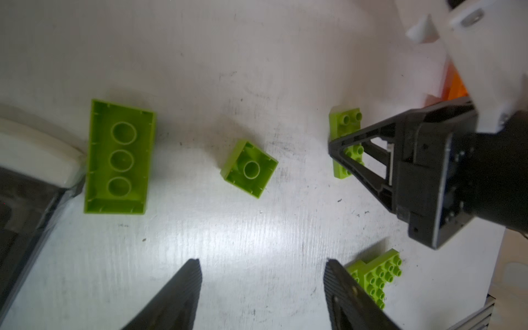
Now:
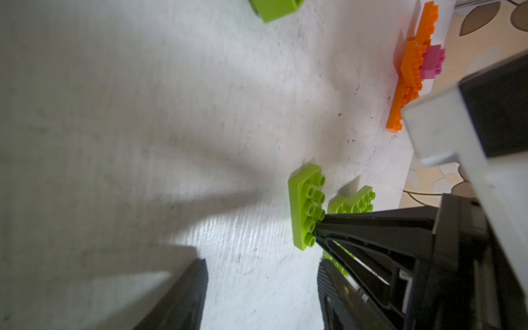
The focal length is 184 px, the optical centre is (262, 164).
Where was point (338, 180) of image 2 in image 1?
[351, 248]
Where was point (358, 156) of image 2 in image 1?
[379, 221]
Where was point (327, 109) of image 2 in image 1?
[321, 204]
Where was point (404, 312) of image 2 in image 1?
moved
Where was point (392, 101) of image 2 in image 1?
hidden
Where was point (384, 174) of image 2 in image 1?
hidden
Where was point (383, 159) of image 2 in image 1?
hidden
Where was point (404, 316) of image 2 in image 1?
moved
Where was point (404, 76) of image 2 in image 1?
hidden
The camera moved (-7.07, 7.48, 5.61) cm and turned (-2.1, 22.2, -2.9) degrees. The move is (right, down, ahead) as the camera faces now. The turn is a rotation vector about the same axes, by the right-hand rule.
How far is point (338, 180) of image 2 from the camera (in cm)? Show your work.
Same point in image 1: (351, 248)
Lens distortion: small, but non-square pixels can throw off triangulation
Estimated depth: about 19.8 cm
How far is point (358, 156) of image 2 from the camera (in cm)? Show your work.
Same point in image 1: (379, 221)
Lens distortion: small
Without the rotation = (379, 221) rotated by (2.1, -22.2, 2.9) degrees = (292, 210)
Shift in x = 292 - 358 = -66 px
Pixels from centre = 292 - 262 = 30 px
Depth = (focal length * move right - pixels from centre * move ahead) / shift = (184 * (-7.07) - 30 * 5.61) / (-66) = (-1300.88 - 168.3) / (-66) = -1469.18 / (-66) = 22.3 cm
